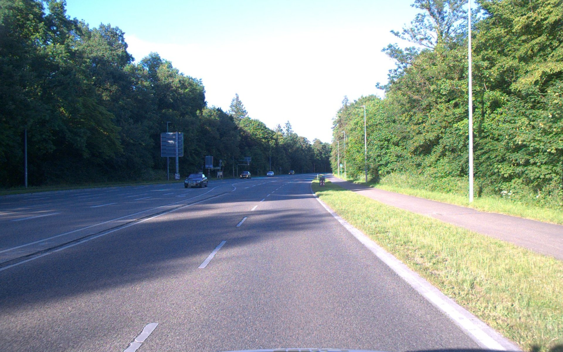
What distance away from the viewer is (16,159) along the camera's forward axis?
128 feet

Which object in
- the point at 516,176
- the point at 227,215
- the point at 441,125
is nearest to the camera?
the point at 227,215

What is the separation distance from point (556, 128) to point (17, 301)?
1604 centimetres

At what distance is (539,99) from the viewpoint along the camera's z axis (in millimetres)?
19405

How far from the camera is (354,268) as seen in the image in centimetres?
799

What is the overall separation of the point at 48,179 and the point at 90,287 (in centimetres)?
4289

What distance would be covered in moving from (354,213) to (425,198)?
372 inches

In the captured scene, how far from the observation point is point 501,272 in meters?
7.61

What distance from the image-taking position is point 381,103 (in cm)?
5350

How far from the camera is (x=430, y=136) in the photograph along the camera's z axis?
107ft

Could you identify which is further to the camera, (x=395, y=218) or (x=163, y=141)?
(x=163, y=141)

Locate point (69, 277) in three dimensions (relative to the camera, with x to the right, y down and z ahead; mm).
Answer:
(-3241, 1486, 7094)

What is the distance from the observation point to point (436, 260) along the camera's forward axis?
8.66m

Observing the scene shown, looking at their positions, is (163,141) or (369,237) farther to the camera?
(163,141)

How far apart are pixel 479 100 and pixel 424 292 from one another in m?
19.1

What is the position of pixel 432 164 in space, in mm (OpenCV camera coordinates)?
(9958, -586, 32285)

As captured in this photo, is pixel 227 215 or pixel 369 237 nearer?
pixel 369 237

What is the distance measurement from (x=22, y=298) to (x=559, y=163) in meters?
16.0

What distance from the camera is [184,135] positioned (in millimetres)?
74123

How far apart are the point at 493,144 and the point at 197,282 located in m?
17.2

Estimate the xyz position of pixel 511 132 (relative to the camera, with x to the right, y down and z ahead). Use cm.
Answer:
(892, -152, 1875)

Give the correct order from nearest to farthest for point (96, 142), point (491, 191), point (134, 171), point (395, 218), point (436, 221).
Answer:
point (436, 221) → point (395, 218) → point (491, 191) → point (96, 142) → point (134, 171)

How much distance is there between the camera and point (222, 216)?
16.9 m
